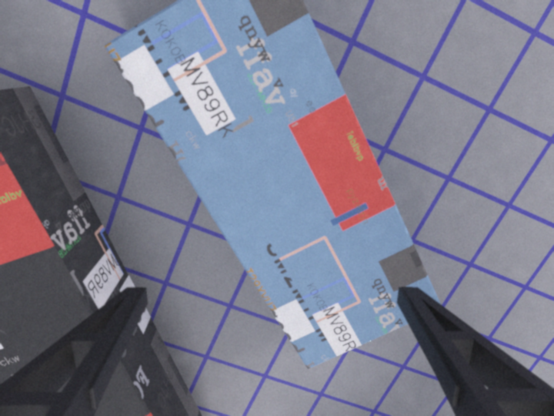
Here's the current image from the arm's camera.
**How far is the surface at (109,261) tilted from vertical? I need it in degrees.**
0 deg.

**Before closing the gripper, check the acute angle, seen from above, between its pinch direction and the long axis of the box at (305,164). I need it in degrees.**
61 deg.

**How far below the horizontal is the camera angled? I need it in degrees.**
70 deg.

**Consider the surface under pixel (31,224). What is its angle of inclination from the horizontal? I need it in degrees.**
0 deg.

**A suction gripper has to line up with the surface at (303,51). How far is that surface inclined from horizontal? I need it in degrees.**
0 deg.

